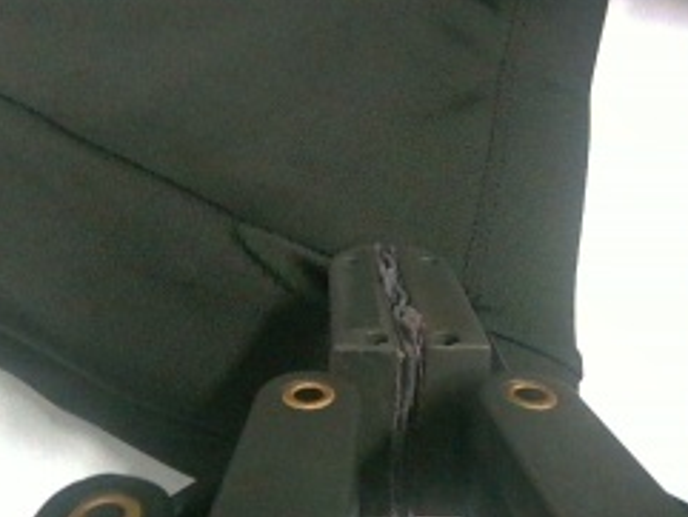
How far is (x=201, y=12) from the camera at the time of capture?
0.568 feet

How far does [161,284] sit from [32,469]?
42 mm

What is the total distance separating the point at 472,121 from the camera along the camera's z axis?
0.174m

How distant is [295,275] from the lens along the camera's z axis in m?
0.125

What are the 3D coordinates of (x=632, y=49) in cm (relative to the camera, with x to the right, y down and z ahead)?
(9.8, -7.1, 21.5)

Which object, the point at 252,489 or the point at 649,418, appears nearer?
the point at 252,489

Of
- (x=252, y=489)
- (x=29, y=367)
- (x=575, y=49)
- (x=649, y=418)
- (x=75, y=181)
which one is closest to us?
(x=252, y=489)

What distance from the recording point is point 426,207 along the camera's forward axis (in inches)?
6.16

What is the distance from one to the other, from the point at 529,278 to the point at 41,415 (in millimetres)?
111

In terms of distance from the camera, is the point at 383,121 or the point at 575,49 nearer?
the point at 383,121

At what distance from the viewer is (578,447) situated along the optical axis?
6.5cm

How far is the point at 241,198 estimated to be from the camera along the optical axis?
13.9 centimetres

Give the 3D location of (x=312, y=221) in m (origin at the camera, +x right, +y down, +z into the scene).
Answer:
(-0.007, -0.008, 0.142)

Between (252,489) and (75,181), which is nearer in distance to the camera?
(252,489)

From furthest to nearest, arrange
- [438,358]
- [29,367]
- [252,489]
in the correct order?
[29,367] > [438,358] > [252,489]

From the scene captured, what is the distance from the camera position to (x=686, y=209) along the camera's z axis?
189 mm

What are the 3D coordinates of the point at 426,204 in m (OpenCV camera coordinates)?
(0.021, -0.014, 0.157)

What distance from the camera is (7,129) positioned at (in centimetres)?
12.7

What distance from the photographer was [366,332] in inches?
3.22

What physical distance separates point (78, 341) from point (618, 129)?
0.169 metres

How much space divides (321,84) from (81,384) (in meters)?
0.107

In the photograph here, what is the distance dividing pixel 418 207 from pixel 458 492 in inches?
3.37
